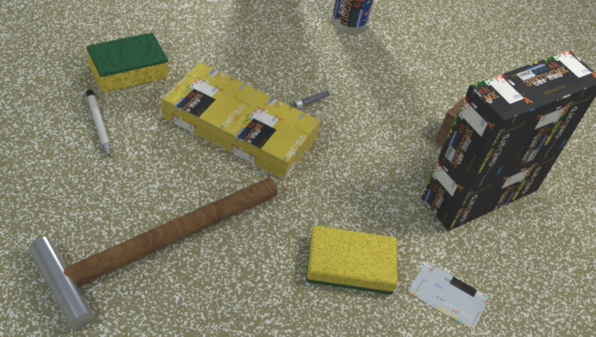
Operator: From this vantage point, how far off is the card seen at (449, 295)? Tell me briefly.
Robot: Roughly 0.868 m.
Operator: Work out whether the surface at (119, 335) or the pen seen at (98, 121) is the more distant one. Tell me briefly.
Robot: It would be the pen seen at (98, 121).
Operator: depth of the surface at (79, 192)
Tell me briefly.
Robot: It's about 0.890 m away.
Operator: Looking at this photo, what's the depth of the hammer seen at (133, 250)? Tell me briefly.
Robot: Around 0.821 m.
